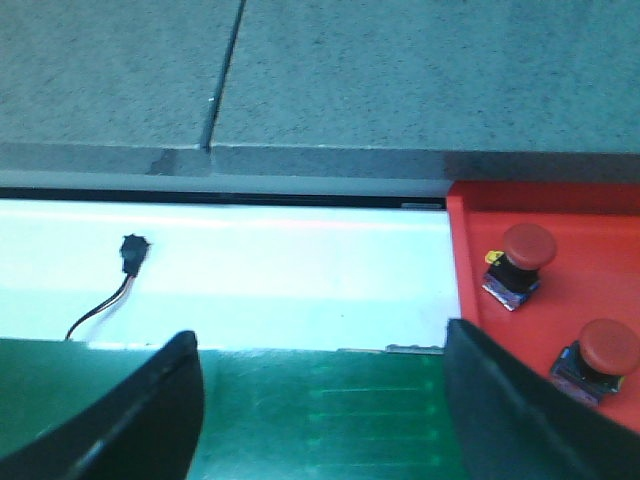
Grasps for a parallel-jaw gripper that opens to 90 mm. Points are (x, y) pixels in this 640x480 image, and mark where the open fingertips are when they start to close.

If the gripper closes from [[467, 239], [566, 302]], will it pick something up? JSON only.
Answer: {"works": true}

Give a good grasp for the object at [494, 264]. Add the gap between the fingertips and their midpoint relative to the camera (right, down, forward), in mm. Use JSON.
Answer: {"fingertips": [[482, 247], [556, 284]], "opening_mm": 60, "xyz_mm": [158, 29, 389]}

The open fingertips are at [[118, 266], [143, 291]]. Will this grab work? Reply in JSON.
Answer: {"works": false, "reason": "slips"}

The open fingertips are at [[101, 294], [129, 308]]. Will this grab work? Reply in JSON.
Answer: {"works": true}

